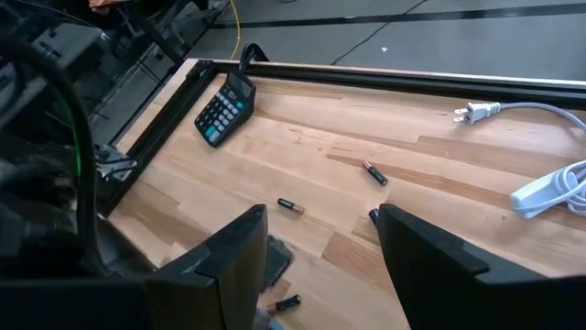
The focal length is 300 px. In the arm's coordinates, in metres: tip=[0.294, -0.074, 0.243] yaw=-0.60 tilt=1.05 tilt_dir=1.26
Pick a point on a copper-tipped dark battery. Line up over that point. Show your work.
Copper-tipped dark battery: pixel (371, 169)
Spot straight below the gripper: (422, 319)
Gap right in the image ≈ -0.024 m
Gap up in the image ≈ 0.182 m
Image right, in the arm's axes = (cos(yaw), sin(yaw)) = (cos(-0.60), sin(-0.60)) = (0.825, -0.565)
Image up, in the arm's axes = (-sin(yaw), cos(yaw)) = (0.565, 0.825)
Move = gap right × image right + gap up × image up = -0.024 × (0.825, -0.565) + 0.182 × (0.565, 0.825) = (0.083, 0.164) m
Target = tip + move = (0.294, -0.074) + (0.083, 0.164) = (0.377, 0.090) m
Distance to move = √(0.083² + 0.164²) = 0.184 m
Lined up already (within 0.02 m)? 0.184 ≥ 0.02, so no
